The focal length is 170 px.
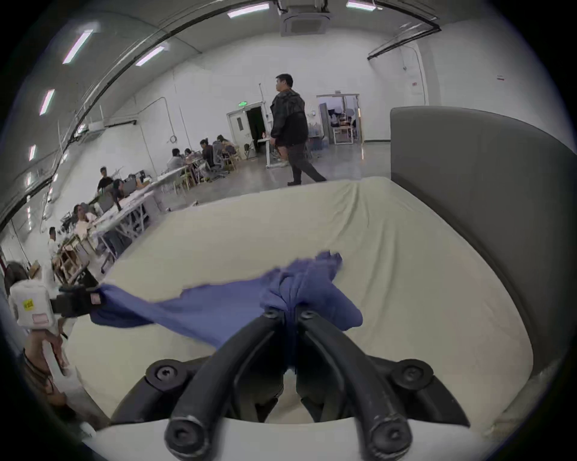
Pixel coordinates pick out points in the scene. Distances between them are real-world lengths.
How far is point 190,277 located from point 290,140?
71.33 inches

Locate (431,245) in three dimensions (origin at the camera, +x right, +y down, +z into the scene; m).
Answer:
(0.522, 0.056, 0.478)

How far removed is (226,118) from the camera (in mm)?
5510

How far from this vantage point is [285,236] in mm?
696

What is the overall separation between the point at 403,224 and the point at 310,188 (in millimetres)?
650

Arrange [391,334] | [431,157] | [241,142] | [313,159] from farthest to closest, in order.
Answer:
[241,142] → [313,159] → [431,157] → [391,334]

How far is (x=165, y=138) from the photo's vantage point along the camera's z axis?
560.0 centimetres

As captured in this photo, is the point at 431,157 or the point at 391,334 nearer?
the point at 391,334

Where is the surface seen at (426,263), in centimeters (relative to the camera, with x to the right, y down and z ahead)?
(44.7, 10.7, 42.7)

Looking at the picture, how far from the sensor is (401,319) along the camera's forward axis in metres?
0.318

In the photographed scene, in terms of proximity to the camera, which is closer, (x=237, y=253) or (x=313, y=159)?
(x=237, y=253)

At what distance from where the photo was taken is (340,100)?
5.229 metres

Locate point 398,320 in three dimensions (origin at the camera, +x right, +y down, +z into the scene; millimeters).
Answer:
(267, 217, 319)

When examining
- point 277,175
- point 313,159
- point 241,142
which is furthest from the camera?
point 241,142

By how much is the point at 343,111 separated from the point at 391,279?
731.2 centimetres

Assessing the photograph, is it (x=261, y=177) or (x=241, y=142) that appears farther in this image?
(x=241, y=142)

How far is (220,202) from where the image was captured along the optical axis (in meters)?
1.209

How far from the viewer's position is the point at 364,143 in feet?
19.592

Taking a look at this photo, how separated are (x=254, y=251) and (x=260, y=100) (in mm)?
6810

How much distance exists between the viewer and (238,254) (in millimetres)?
654

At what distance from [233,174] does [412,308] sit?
4.845 m

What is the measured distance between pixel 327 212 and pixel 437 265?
0.534 metres

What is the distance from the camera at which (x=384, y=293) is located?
1.287ft
